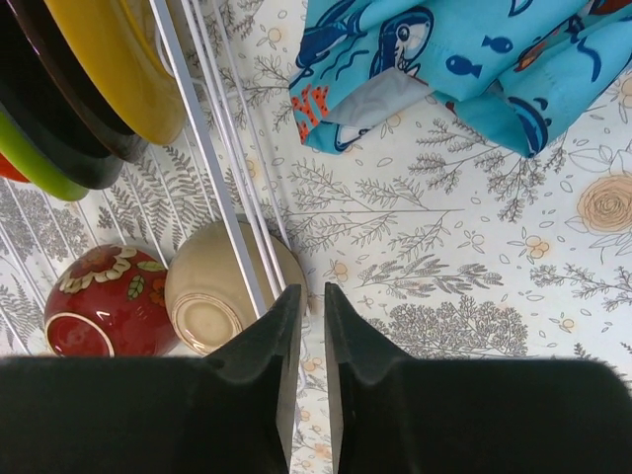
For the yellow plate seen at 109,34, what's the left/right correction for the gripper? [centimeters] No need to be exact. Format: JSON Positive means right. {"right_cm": -9}
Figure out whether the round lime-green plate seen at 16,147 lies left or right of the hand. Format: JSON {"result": "left"}
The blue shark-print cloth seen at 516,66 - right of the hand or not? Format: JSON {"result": true}
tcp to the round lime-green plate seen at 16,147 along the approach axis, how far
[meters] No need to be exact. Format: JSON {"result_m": 0.07}
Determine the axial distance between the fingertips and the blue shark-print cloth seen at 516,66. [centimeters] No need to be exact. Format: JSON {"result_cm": 12}
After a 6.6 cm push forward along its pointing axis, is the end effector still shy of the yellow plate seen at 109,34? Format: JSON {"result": true}
